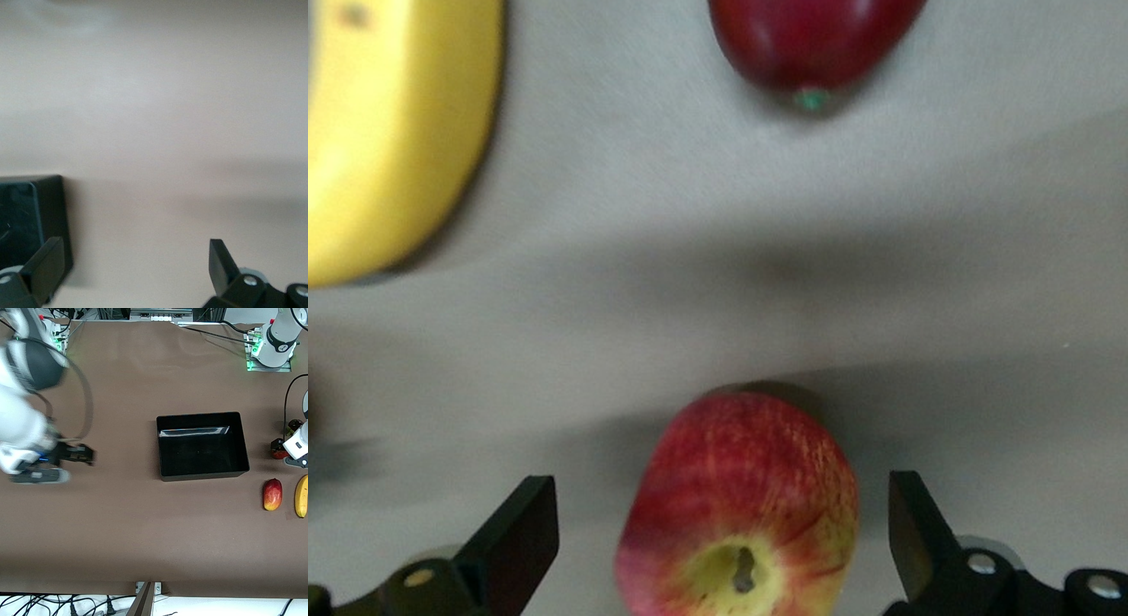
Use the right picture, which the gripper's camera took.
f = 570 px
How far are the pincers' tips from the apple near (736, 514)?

The gap is 2.4cm.

